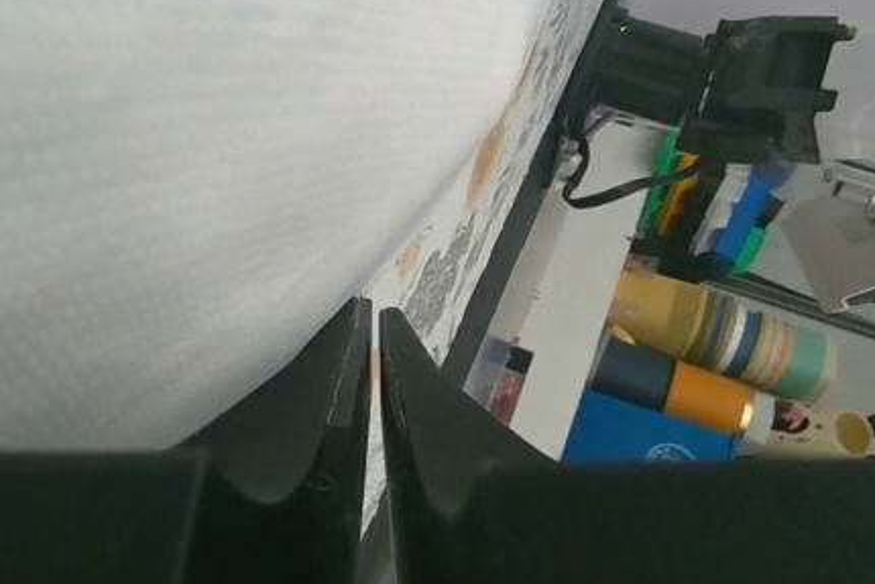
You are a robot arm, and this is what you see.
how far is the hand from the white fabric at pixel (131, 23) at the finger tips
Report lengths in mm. 92
